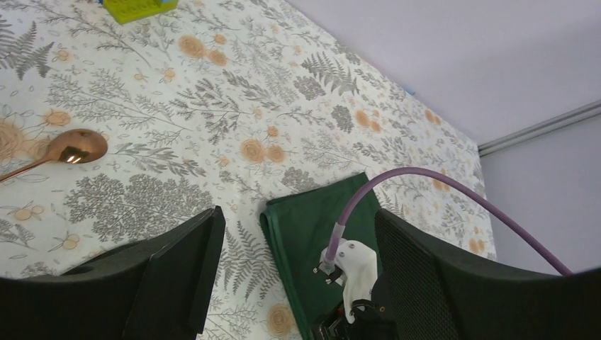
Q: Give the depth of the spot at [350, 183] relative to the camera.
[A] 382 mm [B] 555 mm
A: B
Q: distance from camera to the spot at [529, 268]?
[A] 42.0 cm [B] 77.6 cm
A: B
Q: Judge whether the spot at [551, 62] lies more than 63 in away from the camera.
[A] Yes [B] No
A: B
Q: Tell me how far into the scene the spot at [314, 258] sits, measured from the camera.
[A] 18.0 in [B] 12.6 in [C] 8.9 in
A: A
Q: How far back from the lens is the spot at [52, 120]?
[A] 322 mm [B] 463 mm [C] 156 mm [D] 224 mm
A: A
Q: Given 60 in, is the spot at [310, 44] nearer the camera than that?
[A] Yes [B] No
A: A
